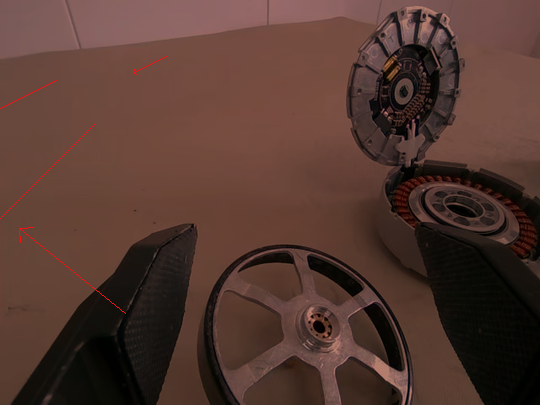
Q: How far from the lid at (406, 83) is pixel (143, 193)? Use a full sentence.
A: The distance of pixel (143, 193) from the lid at (406, 83) is about 7.3 inches.
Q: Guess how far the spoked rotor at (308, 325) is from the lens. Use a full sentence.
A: From where the picture was taken, the spoked rotor at (308, 325) is about 4.7 inches away.
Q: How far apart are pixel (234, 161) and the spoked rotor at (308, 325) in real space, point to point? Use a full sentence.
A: Going straight from pixel (234, 161) to the spoked rotor at (308, 325) covers 6.9 inches.
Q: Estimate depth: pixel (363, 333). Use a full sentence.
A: Pixel (363, 333) has a depth from the camera of 5.9 inches.
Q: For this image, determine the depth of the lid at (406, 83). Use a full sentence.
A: The camera sees the lid at (406, 83) at a depth of 7.8 inches.
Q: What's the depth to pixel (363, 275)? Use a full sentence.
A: Pixel (363, 275) has a depth from the camera of 7.0 inches.
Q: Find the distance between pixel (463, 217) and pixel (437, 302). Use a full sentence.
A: Going straight from pixel (463, 217) to pixel (437, 302) covers 4.2 inches.
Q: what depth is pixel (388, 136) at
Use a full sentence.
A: The scene depth at pixel (388, 136) is 8.0 inches.
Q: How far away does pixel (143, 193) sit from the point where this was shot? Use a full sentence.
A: The distance from the camera to pixel (143, 193) is 9.1 inches.
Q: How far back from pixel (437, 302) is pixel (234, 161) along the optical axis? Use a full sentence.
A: The camera's distance to pixel (234, 161) is greater than its distance to pixel (437, 302) by 6.9 inches.
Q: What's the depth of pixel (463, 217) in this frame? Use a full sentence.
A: The distance between the lens and pixel (463, 217) is 7.1 inches.
